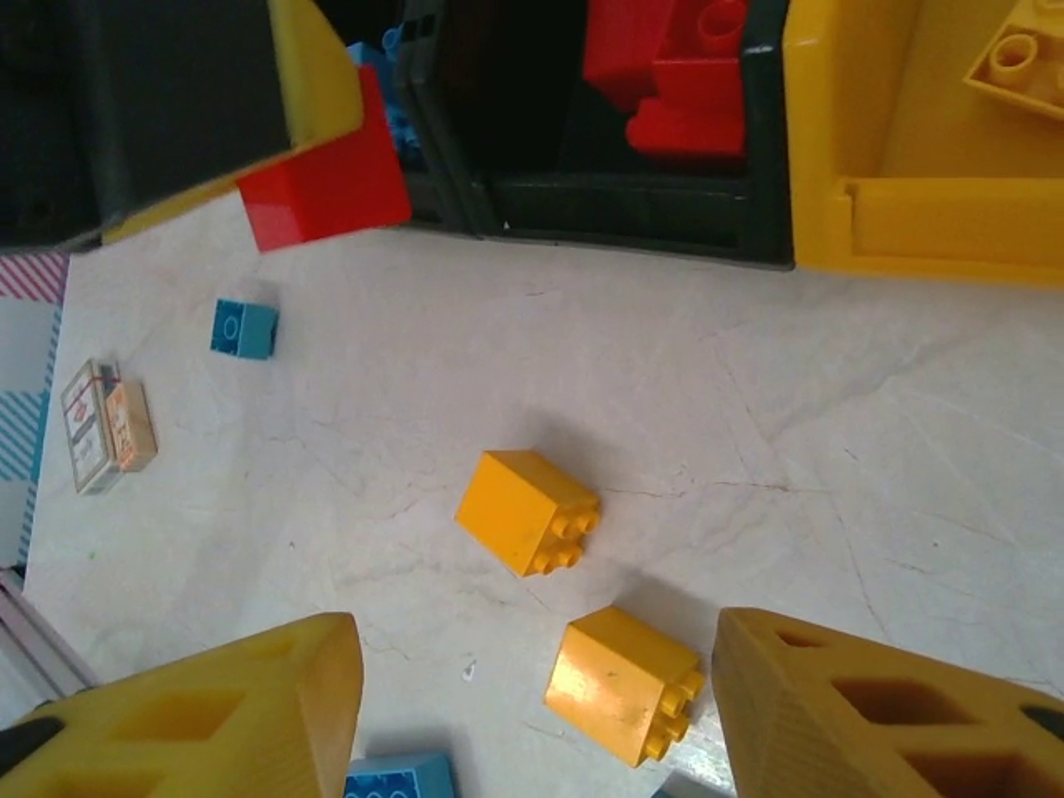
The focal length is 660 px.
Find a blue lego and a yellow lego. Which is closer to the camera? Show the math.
Blue lego: at (245, 328), depth ≈ 36.6 cm
Yellow lego: at (522, 507), depth ≈ 23.7 cm
Depths: 23.7 < 36.6
Answer: yellow lego
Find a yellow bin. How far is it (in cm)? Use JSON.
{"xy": [951, 211], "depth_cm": 15.5}
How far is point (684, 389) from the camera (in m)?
0.237
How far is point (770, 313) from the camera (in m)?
0.220
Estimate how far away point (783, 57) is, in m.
0.147
